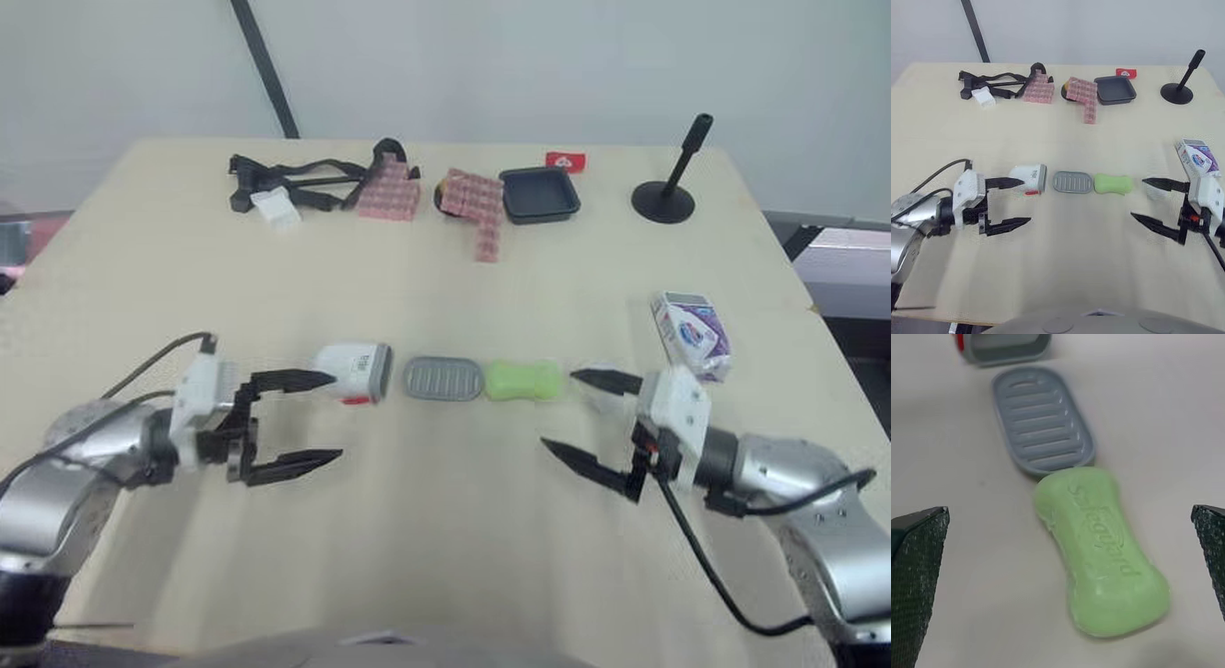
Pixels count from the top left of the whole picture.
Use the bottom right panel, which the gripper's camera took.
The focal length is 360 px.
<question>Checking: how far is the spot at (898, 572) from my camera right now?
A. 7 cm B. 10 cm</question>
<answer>A. 7 cm</answer>
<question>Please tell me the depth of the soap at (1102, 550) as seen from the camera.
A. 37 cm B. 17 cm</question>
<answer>B. 17 cm</answer>
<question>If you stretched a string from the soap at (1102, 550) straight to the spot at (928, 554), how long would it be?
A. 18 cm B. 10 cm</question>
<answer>B. 10 cm</answer>
